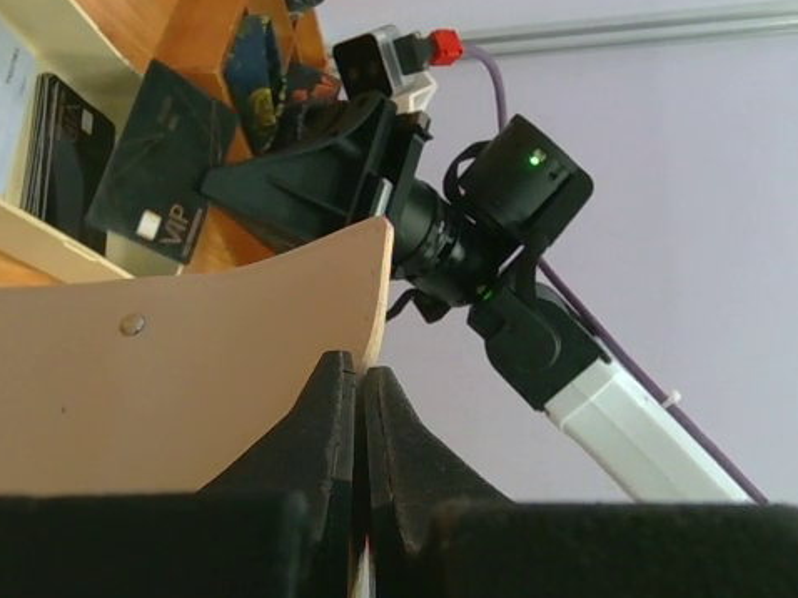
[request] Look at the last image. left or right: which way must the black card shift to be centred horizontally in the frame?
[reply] right
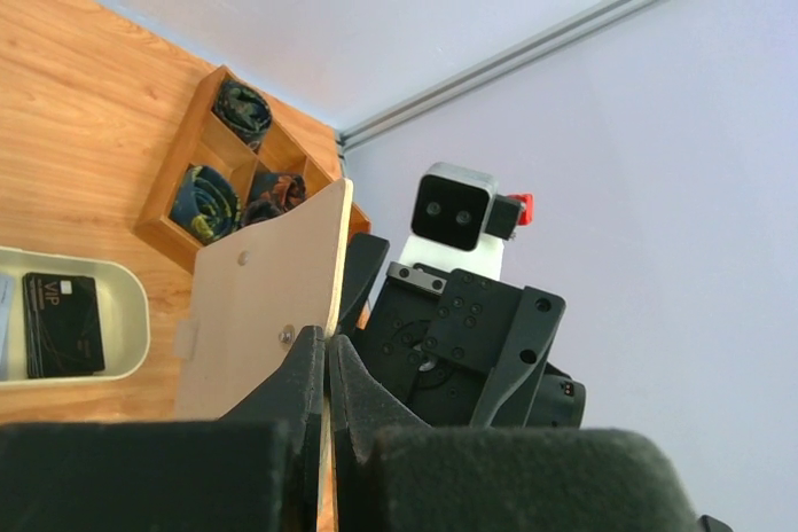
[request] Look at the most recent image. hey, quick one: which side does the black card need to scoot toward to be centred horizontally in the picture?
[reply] right
